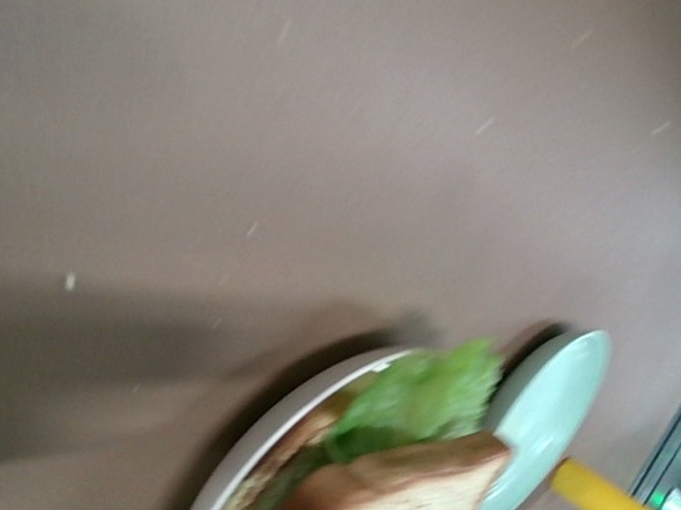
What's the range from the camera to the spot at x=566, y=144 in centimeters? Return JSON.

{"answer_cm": 35.2}

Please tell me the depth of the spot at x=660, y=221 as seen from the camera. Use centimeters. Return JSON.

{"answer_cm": 54.5}

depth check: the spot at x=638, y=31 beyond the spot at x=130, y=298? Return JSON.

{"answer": true}

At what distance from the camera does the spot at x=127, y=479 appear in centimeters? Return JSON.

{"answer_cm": 22.8}

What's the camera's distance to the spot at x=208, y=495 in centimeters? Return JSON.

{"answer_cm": 23.1}

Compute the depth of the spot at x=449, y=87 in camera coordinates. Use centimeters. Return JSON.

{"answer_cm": 25.9}

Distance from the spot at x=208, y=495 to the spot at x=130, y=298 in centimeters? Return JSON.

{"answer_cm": 8.8}

